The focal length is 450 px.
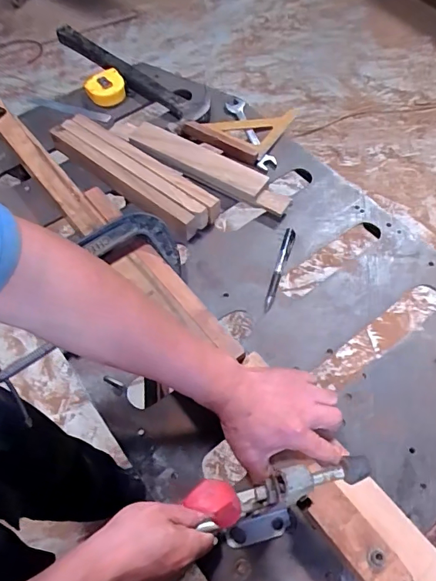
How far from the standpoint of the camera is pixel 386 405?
542 millimetres

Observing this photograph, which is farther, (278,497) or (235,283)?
(235,283)

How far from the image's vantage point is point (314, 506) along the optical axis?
17.85 inches

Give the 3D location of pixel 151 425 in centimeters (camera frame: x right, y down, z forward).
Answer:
(-7.8, 15.9, 53.3)

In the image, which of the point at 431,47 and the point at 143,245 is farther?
the point at 431,47

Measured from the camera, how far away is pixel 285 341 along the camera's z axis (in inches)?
22.79

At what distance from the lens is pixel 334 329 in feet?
1.936

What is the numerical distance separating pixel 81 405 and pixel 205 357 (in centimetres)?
101.5

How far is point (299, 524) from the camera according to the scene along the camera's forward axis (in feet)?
1.559

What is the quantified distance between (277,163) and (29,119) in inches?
17.66

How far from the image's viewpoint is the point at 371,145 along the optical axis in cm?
189.5

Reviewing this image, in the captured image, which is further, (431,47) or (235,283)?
(431,47)

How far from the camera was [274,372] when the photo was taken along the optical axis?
0.492 metres

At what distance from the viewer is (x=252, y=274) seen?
0.632 metres

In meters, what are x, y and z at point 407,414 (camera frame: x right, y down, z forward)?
(0.224, 0.146, 0.536)

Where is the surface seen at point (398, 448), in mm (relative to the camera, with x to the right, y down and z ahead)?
(206, 180, 516)

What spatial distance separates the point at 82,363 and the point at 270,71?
6.490 ft

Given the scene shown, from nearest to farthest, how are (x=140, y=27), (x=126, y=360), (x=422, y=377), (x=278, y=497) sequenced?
(x=278, y=497)
(x=126, y=360)
(x=422, y=377)
(x=140, y=27)

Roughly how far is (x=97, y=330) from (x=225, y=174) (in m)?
0.386

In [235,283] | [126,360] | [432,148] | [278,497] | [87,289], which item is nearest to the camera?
[278,497]

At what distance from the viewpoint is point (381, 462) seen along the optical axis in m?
0.509

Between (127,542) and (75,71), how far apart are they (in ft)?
6.850

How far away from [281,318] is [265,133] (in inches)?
13.91
